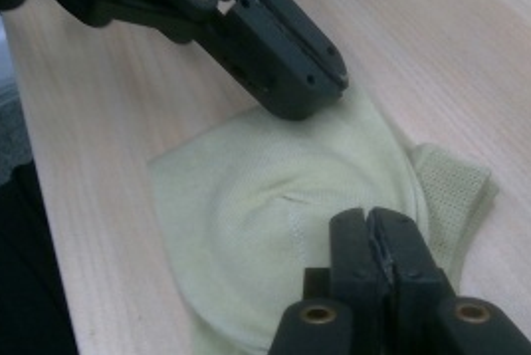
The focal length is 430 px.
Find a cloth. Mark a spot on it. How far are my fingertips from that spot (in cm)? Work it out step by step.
Where the fingertips would meet: at (362, 239), depth ≈ 11.2 cm
Cloth: at (254, 185), depth ≈ 14.4 cm
Ahead = object depth − fingertip depth = 14.4 − 11.2 = 3.2 cm
Right of the fingertips ≈ -3.3 cm
Down from the fingertips ≈ -1.6 cm
Total distance = √(ahead² + right² + down²) = √(3.2² + (-3.3)² + (-1.6)²) = 4.9 cm
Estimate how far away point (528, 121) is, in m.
0.14
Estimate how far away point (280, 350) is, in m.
0.06
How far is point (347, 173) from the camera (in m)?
0.14
